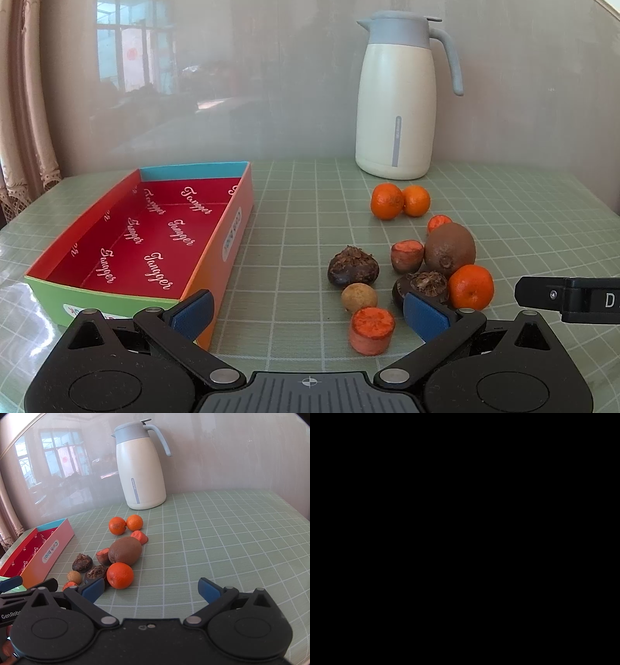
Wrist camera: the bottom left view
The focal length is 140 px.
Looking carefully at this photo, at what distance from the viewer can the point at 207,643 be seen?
0.041 m

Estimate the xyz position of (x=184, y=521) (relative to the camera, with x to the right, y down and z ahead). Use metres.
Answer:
(0.074, -0.053, 0.323)

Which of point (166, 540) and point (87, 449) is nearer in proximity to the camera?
point (166, 540)

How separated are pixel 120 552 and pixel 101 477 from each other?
39.4cm

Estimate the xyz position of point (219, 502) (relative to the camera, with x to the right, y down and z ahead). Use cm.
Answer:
(19.5, -12.4, 37.3)

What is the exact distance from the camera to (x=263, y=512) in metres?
0.293

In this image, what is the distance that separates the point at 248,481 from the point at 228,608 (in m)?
0.561

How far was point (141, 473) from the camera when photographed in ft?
1.150

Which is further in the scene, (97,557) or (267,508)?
(267,508)

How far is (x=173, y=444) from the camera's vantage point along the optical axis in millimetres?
389

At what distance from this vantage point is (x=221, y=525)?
11.23 inches

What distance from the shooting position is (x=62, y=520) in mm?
363

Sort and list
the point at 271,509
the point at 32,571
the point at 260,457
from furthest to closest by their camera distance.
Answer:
the point at 260,457 > the point at 271,509 > the point at 32,571

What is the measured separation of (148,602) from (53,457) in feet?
2.122

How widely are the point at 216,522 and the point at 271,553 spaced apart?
14.3 centimetres

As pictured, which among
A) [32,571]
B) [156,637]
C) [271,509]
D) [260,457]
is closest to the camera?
[156,637]

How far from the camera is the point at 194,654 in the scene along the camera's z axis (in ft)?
0.123

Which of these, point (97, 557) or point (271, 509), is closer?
point (97, 557)

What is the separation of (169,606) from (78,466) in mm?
565

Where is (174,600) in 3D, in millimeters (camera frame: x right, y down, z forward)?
(29, 73, 177)

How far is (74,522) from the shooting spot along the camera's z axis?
18.51 inches

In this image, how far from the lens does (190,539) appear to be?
0.889 feet

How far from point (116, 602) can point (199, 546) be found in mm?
168
